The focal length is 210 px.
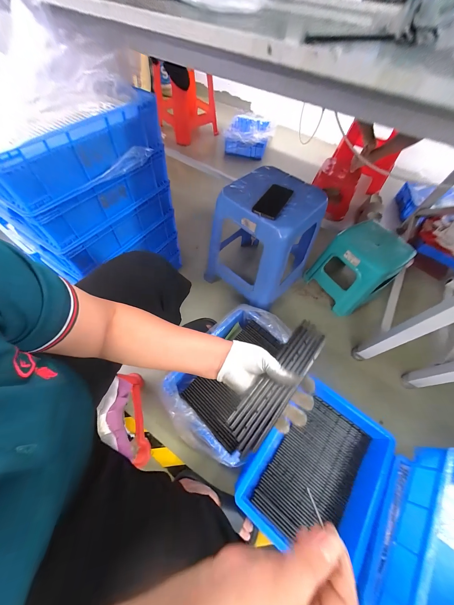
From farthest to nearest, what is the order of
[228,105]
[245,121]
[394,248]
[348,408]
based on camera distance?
[228,105] → [245,121] → [394,248] → [348,408]

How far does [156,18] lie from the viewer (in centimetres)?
35.8

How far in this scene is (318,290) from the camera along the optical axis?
1.004 meters

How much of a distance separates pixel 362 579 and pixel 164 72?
311.0 centimetres

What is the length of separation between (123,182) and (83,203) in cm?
11.8

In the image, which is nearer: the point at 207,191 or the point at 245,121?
the point at 207,191

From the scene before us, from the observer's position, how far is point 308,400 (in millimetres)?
298

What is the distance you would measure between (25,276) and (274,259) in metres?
0.623

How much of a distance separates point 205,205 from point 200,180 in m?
0.147

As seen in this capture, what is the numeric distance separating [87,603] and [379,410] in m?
0.961

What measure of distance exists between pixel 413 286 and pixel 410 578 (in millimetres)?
993

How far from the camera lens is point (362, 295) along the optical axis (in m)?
0.830

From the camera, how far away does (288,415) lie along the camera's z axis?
11.70 inches

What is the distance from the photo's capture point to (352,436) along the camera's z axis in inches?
27.04

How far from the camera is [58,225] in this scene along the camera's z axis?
1.589ft

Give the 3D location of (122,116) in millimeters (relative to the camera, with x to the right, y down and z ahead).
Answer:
(-243, -435, 486)

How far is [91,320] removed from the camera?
0.288 metres

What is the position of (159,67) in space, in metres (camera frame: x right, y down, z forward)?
(-0.584, -2.034, 1.807)

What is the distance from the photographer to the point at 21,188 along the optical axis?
0.405 meters

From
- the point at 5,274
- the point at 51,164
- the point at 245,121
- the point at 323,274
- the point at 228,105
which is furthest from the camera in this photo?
the point at 228,105

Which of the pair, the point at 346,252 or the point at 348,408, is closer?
the point at 348,408

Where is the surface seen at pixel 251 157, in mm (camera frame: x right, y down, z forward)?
(179, -1053, 1512)

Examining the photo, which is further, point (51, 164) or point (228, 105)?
point (228, 105)
